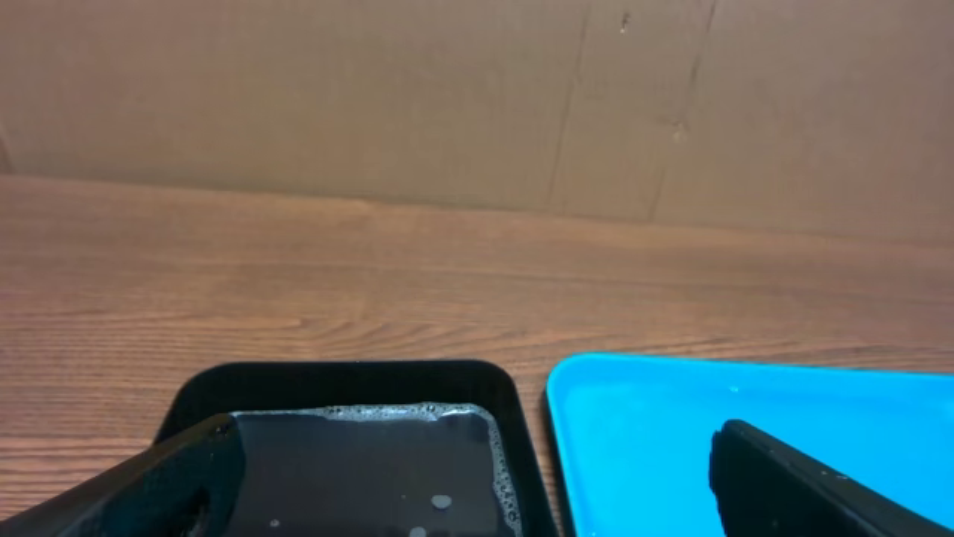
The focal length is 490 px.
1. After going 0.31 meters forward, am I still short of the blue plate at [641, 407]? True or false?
False
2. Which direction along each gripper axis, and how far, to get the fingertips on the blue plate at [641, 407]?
You'd move 4.6 inches right, 6.6 inches down and 7.6 inches forward.
